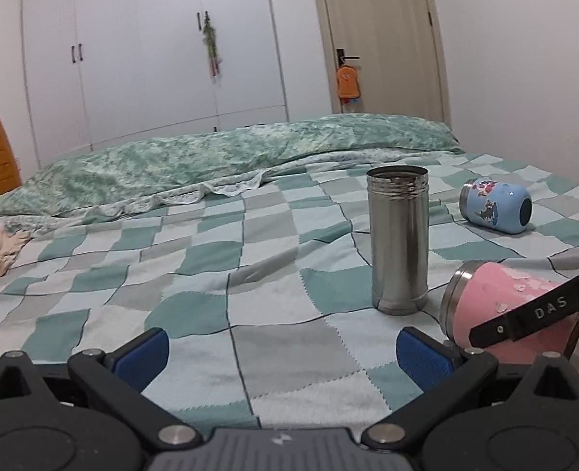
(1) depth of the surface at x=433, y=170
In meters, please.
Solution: I'd estimate 0.940 m.
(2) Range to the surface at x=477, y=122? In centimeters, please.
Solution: Estimated at 217.5 cm.
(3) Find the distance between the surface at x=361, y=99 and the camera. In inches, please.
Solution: Estimated at 89.6 in.
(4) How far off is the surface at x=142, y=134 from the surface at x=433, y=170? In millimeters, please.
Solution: Straight line: 1834 mm.
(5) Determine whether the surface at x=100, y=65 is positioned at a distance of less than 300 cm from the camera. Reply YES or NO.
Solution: YES
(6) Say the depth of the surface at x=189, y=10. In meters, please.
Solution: Its depth is about 1.895 m.
